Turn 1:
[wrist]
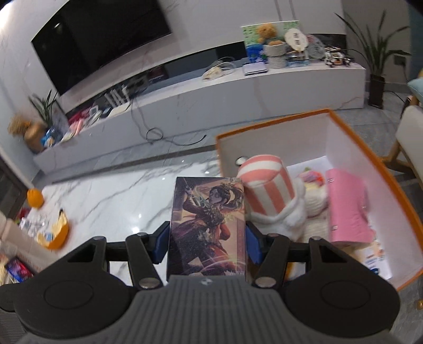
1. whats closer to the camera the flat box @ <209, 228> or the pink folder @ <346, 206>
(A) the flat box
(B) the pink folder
A
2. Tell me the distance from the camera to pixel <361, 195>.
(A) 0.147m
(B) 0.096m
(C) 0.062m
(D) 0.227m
D
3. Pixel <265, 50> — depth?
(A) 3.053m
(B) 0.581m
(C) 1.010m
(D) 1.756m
C
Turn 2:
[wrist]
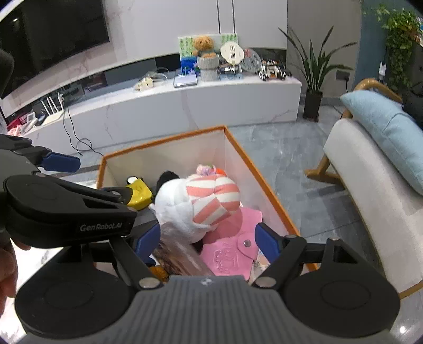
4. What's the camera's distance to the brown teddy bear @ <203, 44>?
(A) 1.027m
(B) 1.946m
A
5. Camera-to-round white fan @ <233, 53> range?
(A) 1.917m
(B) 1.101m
B
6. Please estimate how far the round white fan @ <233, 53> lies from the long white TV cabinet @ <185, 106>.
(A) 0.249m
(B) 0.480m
B
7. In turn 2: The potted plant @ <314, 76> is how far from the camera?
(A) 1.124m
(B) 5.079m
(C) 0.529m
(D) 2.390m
A
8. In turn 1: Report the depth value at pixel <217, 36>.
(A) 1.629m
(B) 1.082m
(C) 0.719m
B
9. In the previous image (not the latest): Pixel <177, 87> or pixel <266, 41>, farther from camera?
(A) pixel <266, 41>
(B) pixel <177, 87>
B
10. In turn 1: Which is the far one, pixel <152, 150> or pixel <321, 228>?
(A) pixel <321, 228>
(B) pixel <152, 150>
B
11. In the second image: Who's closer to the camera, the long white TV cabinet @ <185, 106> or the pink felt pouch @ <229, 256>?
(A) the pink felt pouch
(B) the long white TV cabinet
A
